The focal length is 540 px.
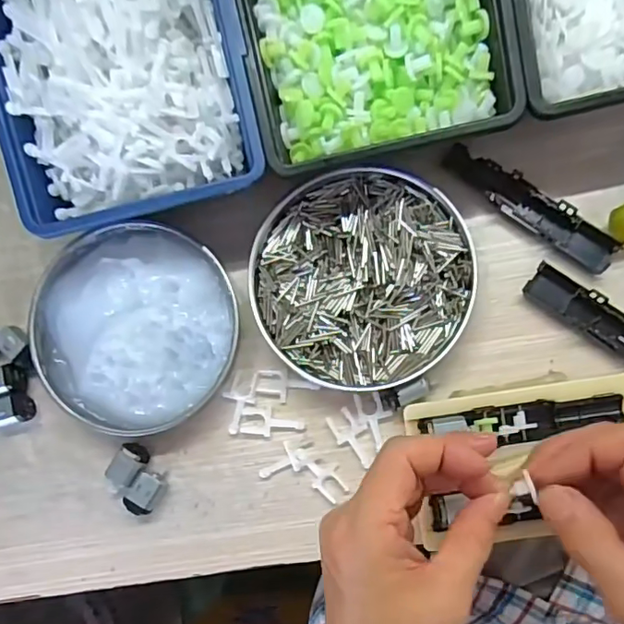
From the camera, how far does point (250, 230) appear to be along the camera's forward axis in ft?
1.15

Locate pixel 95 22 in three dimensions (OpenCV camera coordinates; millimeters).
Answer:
(-109, -141, 330)

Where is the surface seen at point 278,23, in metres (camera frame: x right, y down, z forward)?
(-0.016, -0.151, 0.343)

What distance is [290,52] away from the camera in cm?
34.2

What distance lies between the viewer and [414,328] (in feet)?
1.10

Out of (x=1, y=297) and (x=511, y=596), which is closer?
(x=511, y=596)

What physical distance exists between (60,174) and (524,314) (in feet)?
0.96

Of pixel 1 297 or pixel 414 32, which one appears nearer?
pixel 414 32

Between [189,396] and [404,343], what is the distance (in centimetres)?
13.9

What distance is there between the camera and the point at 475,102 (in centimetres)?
32.7

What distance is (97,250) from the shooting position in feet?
1.23

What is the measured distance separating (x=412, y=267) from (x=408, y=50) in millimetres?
117

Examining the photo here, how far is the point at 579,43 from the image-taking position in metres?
0.32

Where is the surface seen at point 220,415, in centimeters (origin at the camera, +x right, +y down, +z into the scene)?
(-5.9, 7.3, 35.5)

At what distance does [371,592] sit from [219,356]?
185 millimetres

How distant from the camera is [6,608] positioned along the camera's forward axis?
434 millimetres

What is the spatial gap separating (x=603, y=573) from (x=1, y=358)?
38.2 centimetres

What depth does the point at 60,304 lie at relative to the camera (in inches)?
14.57

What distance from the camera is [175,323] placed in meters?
0.35

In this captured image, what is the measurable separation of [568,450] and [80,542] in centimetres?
31.3
